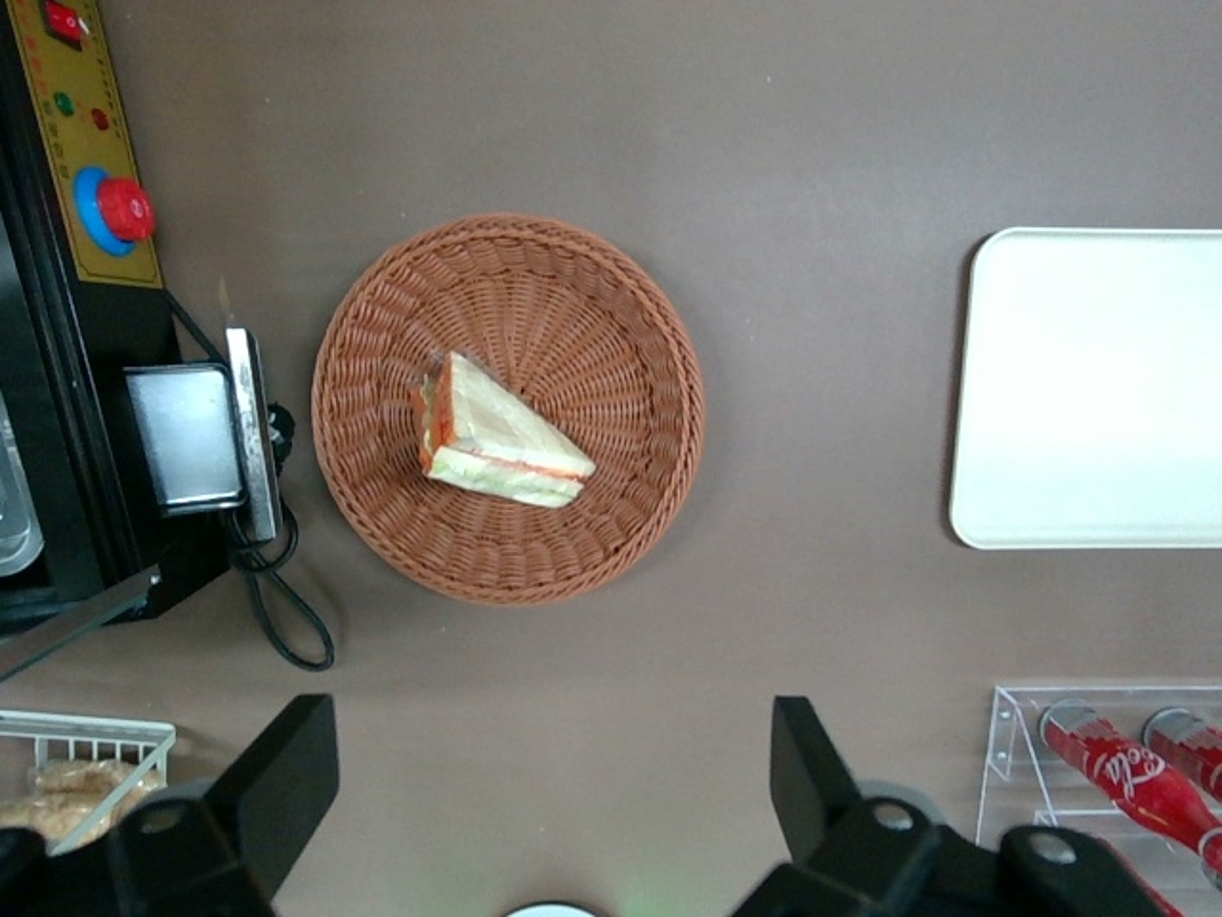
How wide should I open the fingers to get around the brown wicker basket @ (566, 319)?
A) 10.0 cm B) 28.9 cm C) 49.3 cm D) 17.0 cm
B
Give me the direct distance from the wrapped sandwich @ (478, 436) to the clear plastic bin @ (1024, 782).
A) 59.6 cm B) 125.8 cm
A
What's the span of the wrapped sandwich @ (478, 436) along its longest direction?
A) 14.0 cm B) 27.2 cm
A
